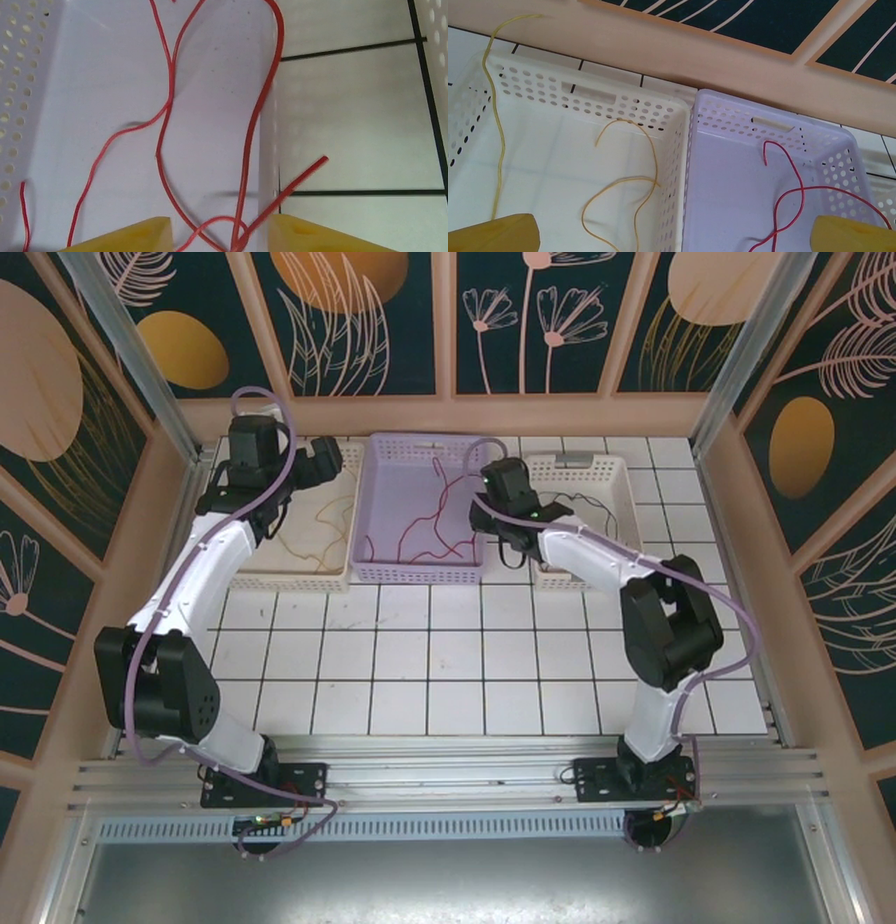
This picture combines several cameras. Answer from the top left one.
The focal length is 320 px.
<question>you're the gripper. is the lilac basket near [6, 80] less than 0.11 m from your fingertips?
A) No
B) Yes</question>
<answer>A</answer>
